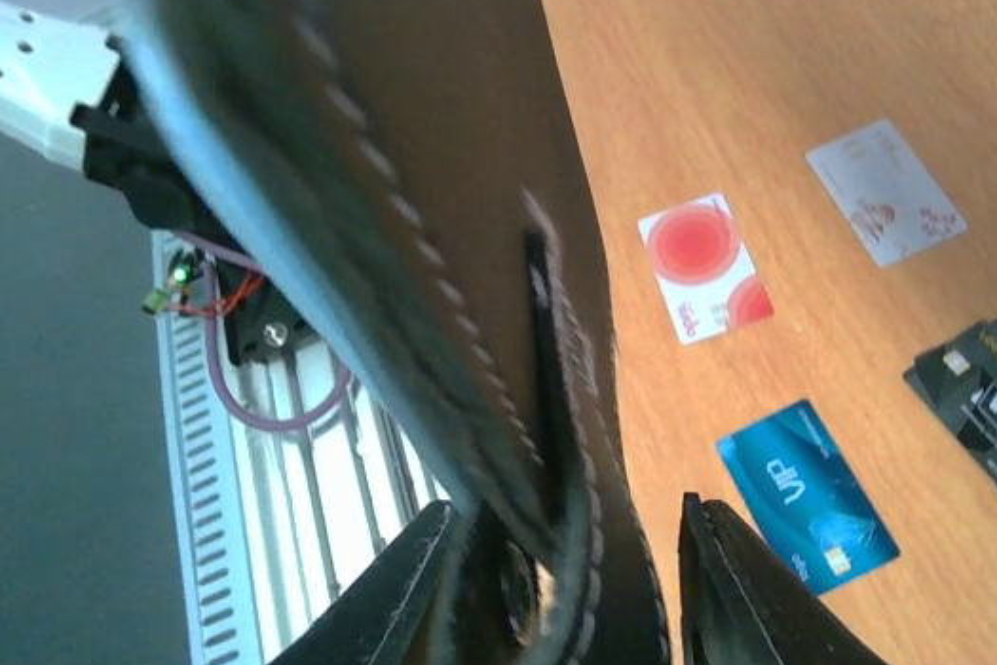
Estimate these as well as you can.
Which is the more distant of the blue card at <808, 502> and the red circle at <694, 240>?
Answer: the red circle
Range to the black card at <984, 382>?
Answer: About 14.5 in from the camera.
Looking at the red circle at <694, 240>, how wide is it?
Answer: Just about 2.0 in.
